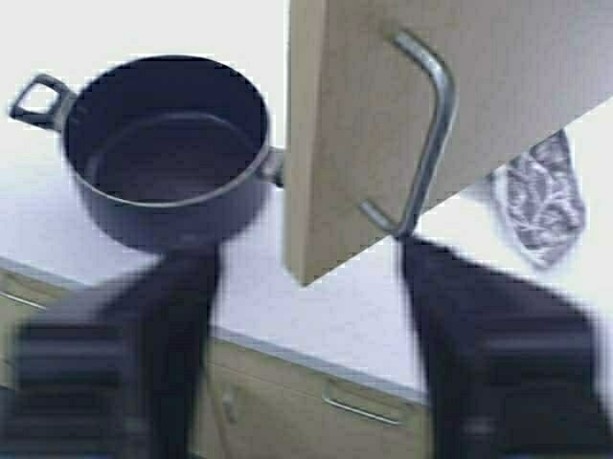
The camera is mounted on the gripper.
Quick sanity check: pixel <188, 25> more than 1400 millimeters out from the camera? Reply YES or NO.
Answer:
NO.
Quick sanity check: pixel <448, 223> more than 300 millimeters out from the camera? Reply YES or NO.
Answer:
YES.
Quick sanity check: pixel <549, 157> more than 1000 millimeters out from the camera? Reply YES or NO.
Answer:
NO.
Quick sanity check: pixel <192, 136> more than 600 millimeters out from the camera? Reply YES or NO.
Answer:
YES.
